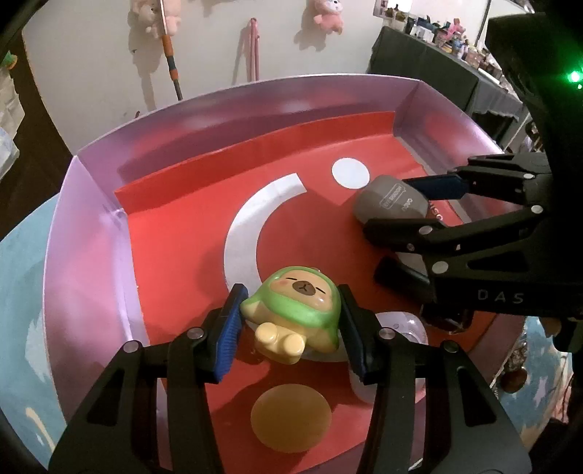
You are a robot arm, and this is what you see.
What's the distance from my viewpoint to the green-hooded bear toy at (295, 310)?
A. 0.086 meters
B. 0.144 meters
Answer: A.
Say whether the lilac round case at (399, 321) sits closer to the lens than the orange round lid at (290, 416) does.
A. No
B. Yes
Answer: A.
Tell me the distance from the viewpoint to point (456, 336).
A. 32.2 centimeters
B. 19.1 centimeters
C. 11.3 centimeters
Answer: C.
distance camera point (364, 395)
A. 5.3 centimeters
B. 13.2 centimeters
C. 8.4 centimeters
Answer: C.
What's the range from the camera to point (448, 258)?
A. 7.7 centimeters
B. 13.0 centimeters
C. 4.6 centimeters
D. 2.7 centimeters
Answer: A.
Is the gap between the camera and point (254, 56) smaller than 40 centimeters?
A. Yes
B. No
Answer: B.
